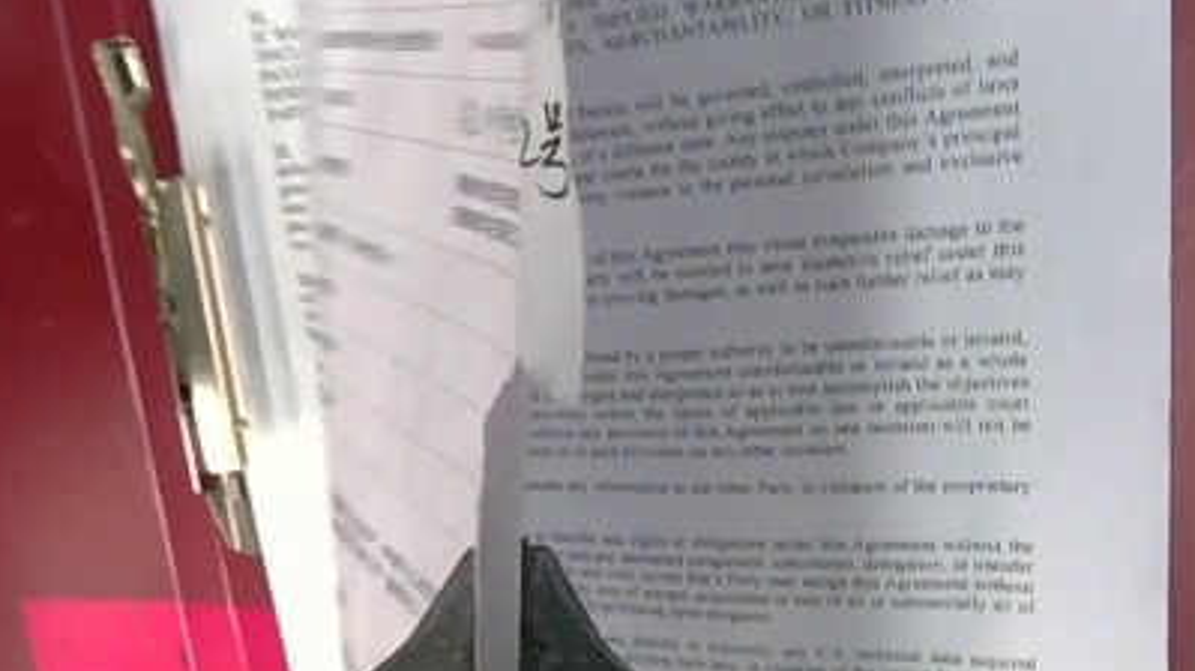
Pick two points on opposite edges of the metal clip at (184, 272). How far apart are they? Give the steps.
Physical size ~ 13.1 cm
Edges: (130, 40), (251, 553)
Size in the image = sqrt((251 - 130)**2 + (553 - 40)**2) = 527 px
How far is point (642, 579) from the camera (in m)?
0.268
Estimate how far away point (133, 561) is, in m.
0.333
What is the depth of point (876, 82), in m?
0.219
